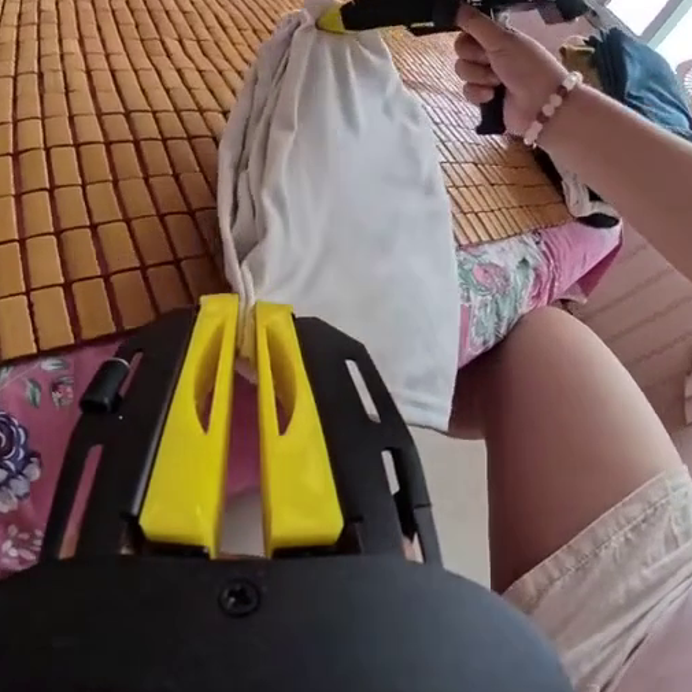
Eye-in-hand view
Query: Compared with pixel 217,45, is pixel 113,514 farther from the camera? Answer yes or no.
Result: no
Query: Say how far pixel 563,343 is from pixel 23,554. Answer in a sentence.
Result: A string stretched from pixel 563,343 to pixel 23,554 would measure 52 centimetres.
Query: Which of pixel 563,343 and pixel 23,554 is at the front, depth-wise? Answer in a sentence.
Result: Of pixel 563,343 and pixel 23,554, the one in front from the camera's view is pixel 23,554.
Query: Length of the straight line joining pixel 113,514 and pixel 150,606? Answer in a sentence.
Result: Measured point to point, pixel 113,514 and pixel 150,606 are 2 centimetres apart.
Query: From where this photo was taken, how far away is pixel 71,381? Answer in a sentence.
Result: The range from the camera to pixel 71,381 is 18 centimetres.
